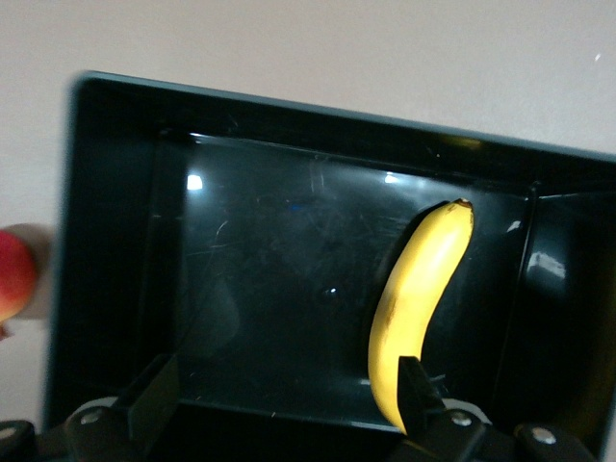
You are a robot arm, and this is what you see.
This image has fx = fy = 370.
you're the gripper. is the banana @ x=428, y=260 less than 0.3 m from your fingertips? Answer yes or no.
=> Yes
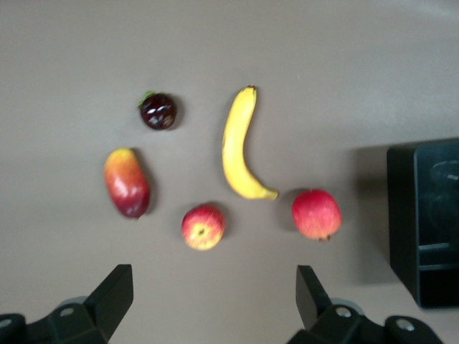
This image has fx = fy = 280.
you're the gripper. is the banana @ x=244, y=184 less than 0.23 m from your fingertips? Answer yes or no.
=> No
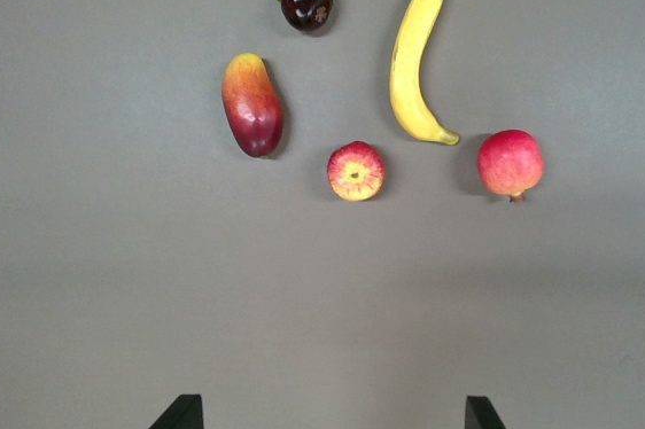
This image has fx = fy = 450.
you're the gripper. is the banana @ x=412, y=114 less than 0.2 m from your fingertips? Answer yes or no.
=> No
